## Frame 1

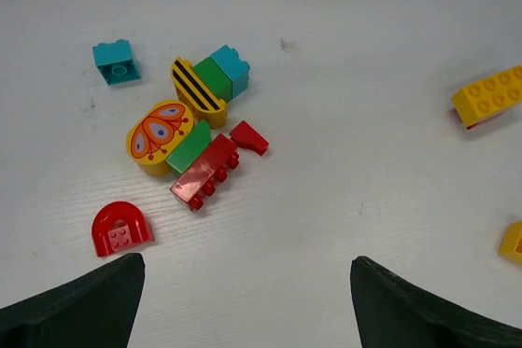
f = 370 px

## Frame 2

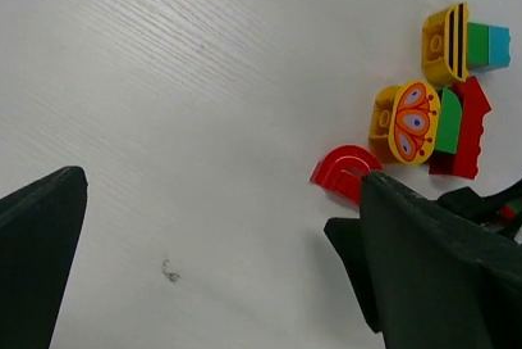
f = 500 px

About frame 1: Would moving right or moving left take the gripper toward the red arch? left
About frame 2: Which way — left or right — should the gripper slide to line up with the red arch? right
